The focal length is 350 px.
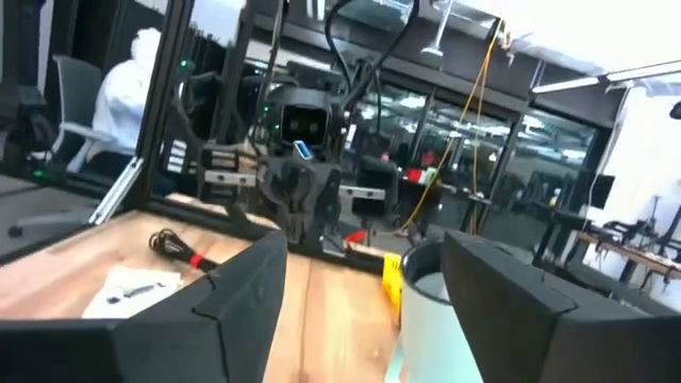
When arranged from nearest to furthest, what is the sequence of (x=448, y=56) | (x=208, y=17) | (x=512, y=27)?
1. (x=208, y=17)
2. (x=512, y=27)
3. (x=448, y=56)

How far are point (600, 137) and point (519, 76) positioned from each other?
4.691 feet

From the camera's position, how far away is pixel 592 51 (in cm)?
368.0

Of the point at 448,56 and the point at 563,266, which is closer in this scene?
the point at 563,266

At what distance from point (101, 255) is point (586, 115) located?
219.86 inches

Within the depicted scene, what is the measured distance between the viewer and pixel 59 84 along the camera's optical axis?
1957 millimetres

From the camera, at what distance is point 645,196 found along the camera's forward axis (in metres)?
3.964

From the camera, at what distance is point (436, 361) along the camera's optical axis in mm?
293

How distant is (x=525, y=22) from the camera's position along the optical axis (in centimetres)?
363.8

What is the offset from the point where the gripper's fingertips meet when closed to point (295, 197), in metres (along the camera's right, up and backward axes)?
(-0.046, 0.012, -0.175)

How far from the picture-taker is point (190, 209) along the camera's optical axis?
0.745 metres

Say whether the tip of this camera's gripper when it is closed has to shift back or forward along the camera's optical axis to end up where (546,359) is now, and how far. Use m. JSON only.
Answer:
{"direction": "back", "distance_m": 0.046}

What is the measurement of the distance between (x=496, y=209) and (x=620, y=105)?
2152 mm

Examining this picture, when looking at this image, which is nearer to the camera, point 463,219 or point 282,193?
point 282,193

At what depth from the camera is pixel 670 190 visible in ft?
12.282

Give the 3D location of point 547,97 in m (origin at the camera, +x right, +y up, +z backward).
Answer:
(2.738, 1.202, -4.512)

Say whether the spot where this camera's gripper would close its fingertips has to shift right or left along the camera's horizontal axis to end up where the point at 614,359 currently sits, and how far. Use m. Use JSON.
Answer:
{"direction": "right", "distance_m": 0.030}

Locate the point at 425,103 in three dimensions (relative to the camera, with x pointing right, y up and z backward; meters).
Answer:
(1.101, 1.088, -4.421)

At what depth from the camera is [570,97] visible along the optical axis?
178.63 inches

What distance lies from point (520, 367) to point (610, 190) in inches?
169.33

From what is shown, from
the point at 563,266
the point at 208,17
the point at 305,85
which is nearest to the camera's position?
the point at 305,85

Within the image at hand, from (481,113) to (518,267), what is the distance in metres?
4.866

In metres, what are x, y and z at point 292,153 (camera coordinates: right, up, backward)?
(-0.044, 0.033, -0.329)

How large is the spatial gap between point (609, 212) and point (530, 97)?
1.739m

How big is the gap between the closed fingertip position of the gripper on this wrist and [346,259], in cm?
63.7

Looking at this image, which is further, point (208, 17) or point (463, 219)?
point (463, 219)

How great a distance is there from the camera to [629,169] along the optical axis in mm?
4256
